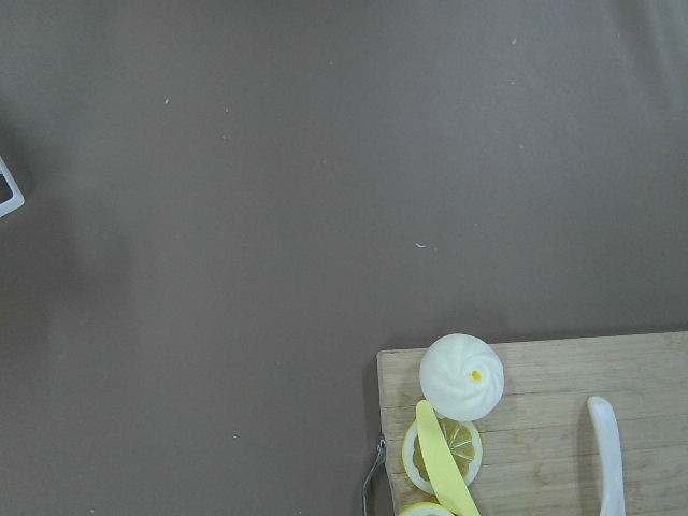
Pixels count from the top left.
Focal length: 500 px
Give me the depth of the spot at pixel (54,239). Report lengths in m. Just the number. Answer: 0.360
If I'm looking through this camera, how far away is the spot at pixel (9,295), in m? Just the number. Answer: 0.348
What distance is the spot at pixel (581,248) from the camera at, in m? Just the number. Answer: 0.421
Can you see whether the spot at pixel (526,54) or the spot at pixel (367,337) is farther from the camera? Answer: spot at pixel (526,54)
Depth to the spot at pixel (237,101), please. Report lengths in m. Just the number. Answer: 0.402
From where this photo was taken, how far away is the spot at pixel (642,132), in m? Just the number. Answer: 0.455
